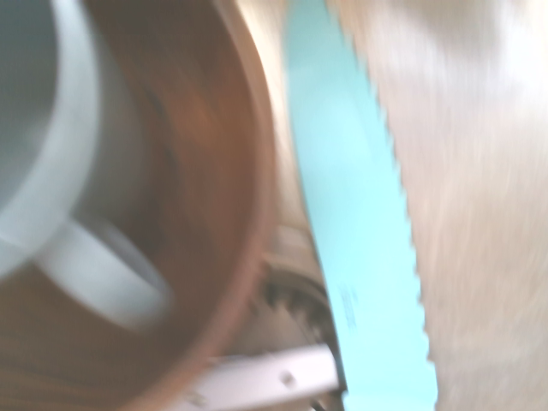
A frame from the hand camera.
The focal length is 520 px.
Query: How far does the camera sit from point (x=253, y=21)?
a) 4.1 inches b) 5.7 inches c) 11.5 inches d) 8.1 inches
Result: d) 8.1 inches
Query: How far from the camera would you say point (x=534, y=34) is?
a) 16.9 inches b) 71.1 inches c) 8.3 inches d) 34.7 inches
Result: c) 8.3 inches
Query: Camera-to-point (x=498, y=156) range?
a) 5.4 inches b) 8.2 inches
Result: b) 8.2 inches
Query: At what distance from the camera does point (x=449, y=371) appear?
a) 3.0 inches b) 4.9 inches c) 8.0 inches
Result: c) 8.0 inches
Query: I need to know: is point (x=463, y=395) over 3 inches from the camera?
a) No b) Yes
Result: b) Yes
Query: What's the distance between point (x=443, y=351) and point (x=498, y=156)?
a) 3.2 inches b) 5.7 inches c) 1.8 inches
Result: a) 3.2 inches
